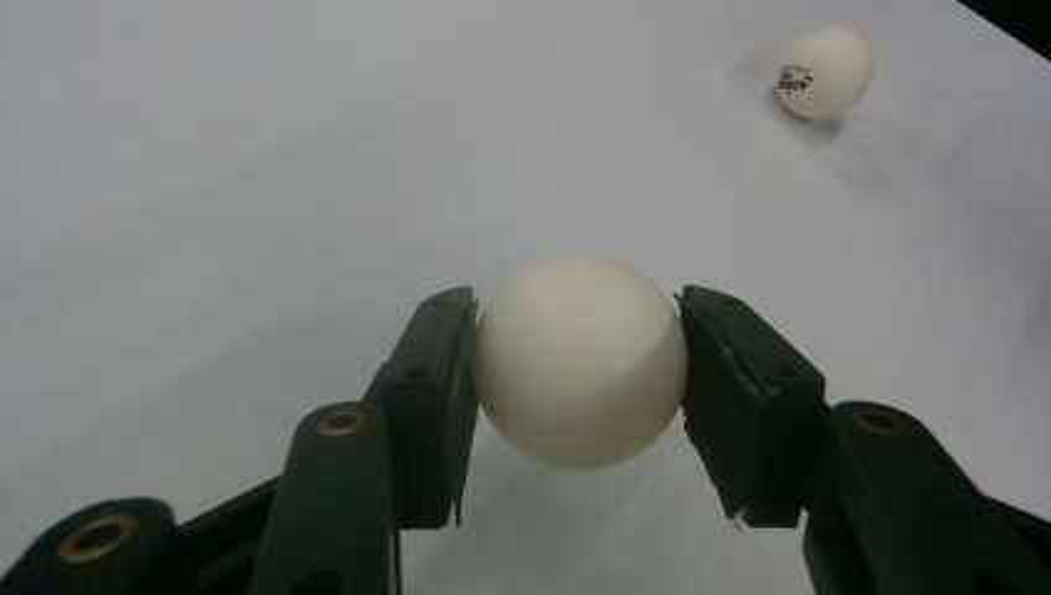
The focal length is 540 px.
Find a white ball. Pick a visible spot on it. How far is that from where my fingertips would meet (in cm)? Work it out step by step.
Where the fingertips would meet: at (571, 333), depth ≈ 11.4 cm
White ball: at (578, 360), depth ≈ 8.3 cm
Forward = object depth - fingertip depth = 8.3 - 11.4 = -3.1 cm
Right of the fingertips ≈ -0.1 cm
Down from the fingertips ≈ 0.2 cm
Distance = √(forward² + right² + down²) = √((-3.1)² + (-0.1)² + 0.2²) = 3.1 cm
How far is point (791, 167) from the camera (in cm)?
24.4
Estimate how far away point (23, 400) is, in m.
0.134
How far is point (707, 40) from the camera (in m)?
0.277
